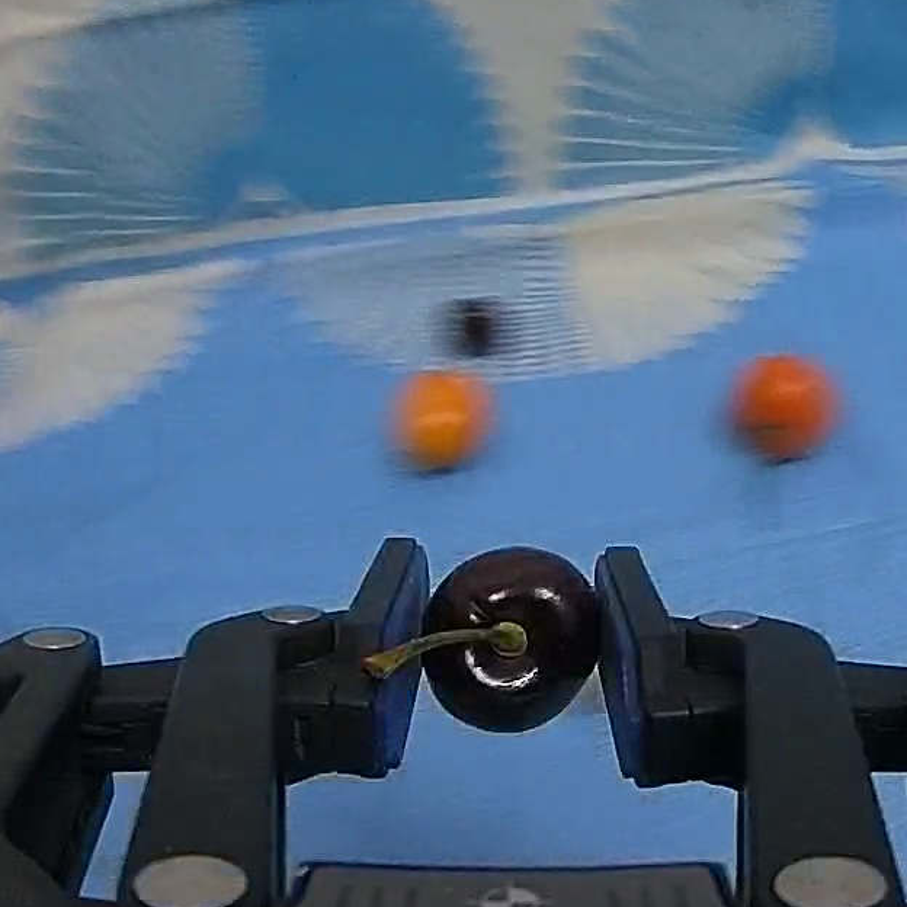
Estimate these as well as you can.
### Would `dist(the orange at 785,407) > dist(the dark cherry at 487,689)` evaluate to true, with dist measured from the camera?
yes

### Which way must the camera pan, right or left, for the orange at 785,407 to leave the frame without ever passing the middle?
left

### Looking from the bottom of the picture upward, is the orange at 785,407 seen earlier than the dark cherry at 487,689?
no

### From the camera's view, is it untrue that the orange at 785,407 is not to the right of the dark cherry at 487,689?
yes

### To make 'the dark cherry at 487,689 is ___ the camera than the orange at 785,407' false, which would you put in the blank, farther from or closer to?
farther from

